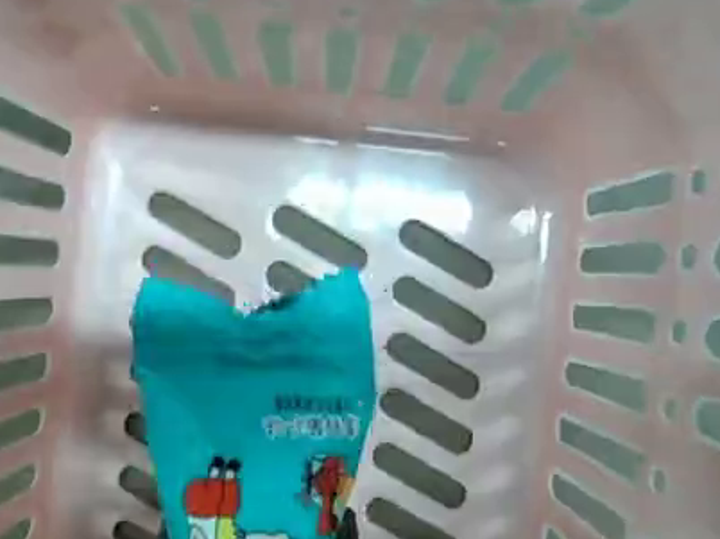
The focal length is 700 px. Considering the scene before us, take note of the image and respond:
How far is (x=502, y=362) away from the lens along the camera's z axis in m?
0.23

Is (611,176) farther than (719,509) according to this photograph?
Yes

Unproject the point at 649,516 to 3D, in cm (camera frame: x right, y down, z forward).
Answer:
(6.5, 5.6, 15.9)

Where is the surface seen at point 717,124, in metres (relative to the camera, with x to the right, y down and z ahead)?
(0.073, -0.030, 0.150)

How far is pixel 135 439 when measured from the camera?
0.22 metres

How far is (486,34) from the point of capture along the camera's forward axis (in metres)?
0.16

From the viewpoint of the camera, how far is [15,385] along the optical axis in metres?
0.18

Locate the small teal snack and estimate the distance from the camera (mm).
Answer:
(249, 402), 129 mm

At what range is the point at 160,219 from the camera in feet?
0.73

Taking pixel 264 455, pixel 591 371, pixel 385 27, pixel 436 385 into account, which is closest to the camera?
pixel 264 455

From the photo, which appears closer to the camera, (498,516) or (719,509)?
(719,509)

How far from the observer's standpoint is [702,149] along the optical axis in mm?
156

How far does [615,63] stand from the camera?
164mm

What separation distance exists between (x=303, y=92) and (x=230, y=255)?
5.7 centimetres

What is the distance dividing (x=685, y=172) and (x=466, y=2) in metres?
0.06

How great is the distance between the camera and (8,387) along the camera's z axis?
0.587 ft

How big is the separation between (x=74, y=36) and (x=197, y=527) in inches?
4.88

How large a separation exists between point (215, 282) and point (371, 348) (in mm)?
93
